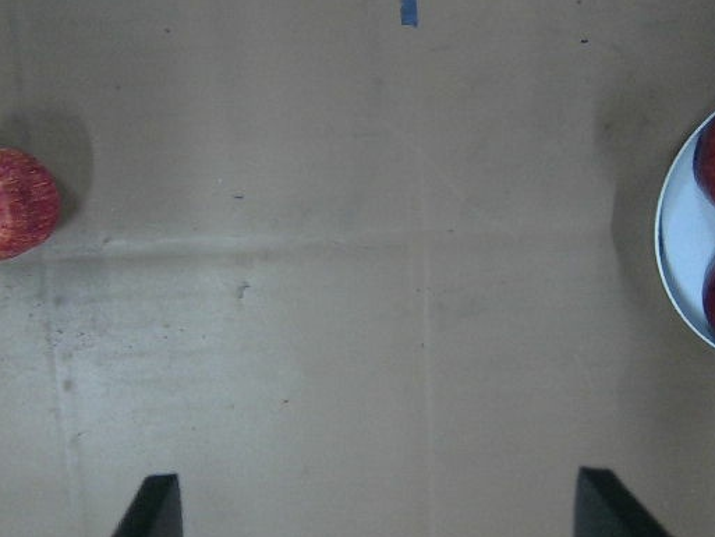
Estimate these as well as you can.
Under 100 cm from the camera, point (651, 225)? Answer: Yes
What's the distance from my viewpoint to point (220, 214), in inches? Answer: Roughly 16.3 in
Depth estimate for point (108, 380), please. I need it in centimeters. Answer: Roughly 43.0 cm
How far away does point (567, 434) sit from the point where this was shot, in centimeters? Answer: Roughly 44.5 cm
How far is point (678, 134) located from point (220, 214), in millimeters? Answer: Roughly 292 mm
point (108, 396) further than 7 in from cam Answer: Yes
